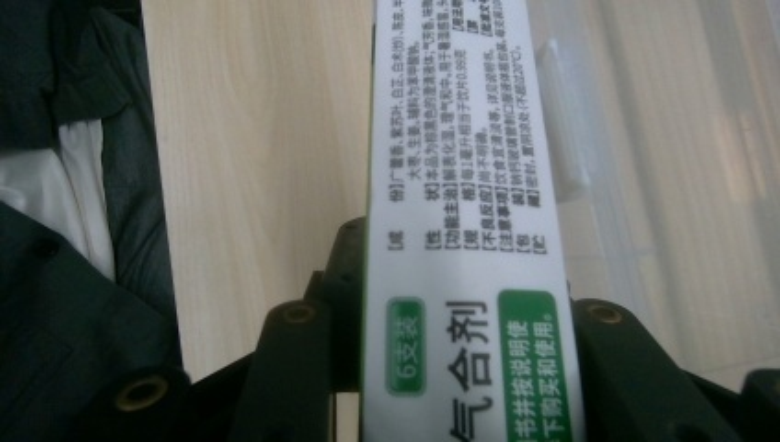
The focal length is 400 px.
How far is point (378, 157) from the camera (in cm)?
7.6
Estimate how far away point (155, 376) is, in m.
0.062
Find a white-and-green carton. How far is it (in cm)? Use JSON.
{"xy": [471, 372], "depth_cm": 6.2}
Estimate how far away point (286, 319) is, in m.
0.073
